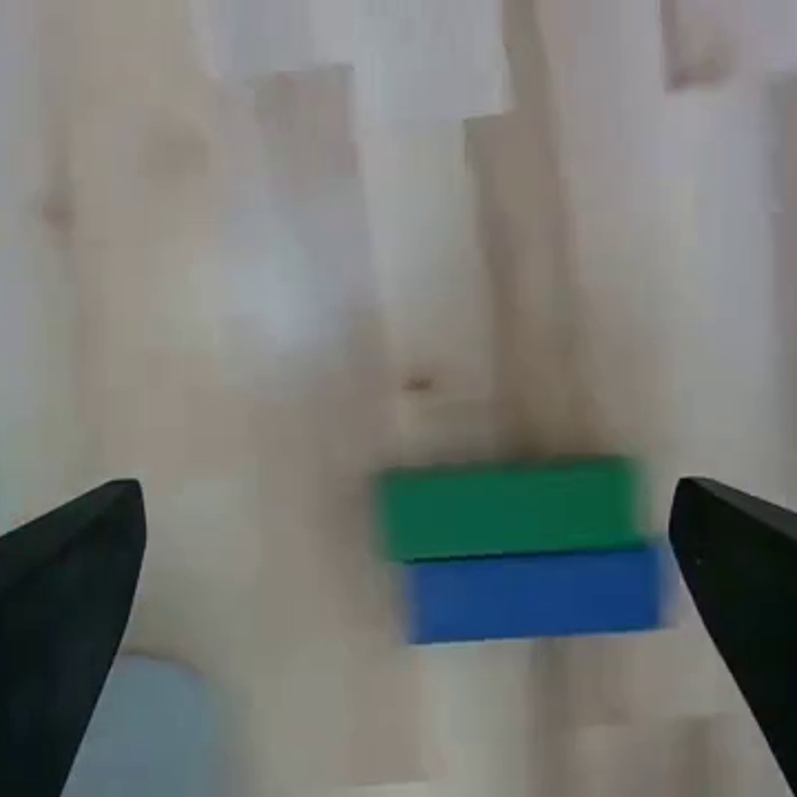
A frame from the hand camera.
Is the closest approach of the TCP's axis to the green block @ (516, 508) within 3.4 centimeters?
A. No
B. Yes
A. No
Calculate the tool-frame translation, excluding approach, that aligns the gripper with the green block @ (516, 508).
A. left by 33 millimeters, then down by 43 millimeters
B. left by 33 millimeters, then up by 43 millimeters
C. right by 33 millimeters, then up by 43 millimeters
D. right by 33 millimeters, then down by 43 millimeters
D. right by 33 millimeters, then down by 43 millimeters
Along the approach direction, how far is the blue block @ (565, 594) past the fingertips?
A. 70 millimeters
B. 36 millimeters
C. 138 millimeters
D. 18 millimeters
A. 70 millimeters
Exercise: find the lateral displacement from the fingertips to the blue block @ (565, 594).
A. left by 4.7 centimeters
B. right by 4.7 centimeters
B. right by 4.7 centimeters
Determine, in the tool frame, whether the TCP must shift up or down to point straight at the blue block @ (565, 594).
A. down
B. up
A. down
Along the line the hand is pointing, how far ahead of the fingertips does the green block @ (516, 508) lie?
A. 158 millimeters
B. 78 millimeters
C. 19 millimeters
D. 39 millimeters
B. 78 millimeters
